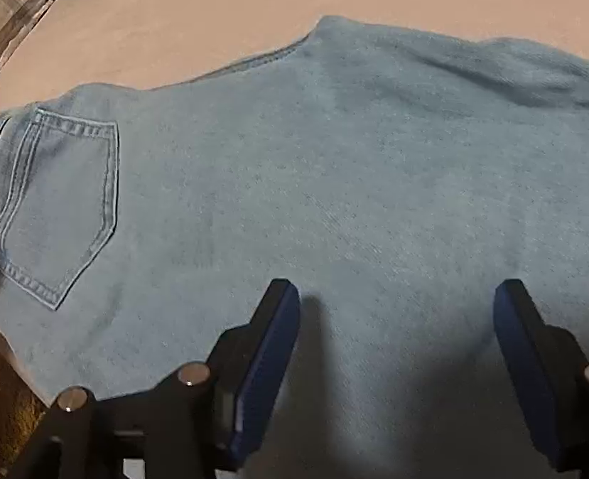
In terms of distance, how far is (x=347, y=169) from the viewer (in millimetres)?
166

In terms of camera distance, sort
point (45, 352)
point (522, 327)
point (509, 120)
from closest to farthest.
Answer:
point (522, 327)
point (509, 120)
point (45, 352)

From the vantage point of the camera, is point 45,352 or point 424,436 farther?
point 45,352

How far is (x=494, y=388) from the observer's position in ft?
0.36

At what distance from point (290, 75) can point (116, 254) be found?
11.8cm

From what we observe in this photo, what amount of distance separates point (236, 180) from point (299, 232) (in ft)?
0.13

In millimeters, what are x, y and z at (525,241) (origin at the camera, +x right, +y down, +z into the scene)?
(71, 2, 123)

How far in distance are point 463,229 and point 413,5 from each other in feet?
0.44

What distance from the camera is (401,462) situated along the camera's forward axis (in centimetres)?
11.4

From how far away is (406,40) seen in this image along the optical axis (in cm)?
15.7

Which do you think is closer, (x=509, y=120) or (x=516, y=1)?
(x=509, y=120)

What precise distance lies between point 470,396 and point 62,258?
0.21 metres

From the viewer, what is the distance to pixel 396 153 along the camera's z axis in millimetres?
159

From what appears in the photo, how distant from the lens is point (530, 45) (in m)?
0.13

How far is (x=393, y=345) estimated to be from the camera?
131 millimetres

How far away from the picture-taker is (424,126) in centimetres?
15.8

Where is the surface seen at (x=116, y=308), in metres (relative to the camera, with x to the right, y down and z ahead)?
(-0.082, 0.033, 0.186)

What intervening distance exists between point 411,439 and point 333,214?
8.3 centimetres

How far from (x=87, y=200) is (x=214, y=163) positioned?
0.09 m

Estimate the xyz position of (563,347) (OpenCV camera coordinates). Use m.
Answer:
(0.054, 0.024, 0.076)

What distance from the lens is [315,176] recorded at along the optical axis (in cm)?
17.0

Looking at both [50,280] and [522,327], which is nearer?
[522,327]

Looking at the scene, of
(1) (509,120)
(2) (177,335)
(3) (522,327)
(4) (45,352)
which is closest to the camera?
(3) (522,327)
